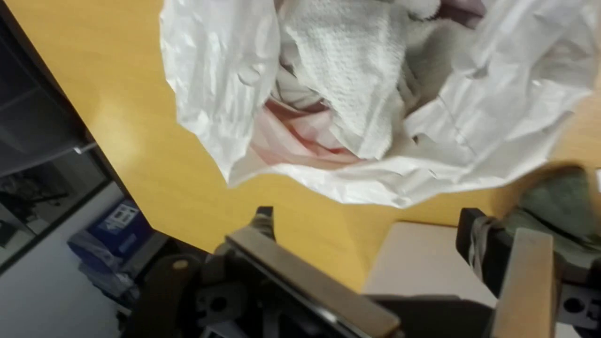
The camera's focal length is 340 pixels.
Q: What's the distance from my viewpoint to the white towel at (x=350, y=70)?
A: approximately 273 millimetres
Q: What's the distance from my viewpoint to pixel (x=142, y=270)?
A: approximately 3689 millimetres
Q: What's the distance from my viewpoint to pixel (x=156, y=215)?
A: approximately 1018 millimetres
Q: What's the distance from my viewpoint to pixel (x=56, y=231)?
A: approximately 3383 millimetres
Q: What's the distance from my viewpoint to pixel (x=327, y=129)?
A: approximately 409 millimetres
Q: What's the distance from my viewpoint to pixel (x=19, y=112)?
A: approximately 892 millimetres
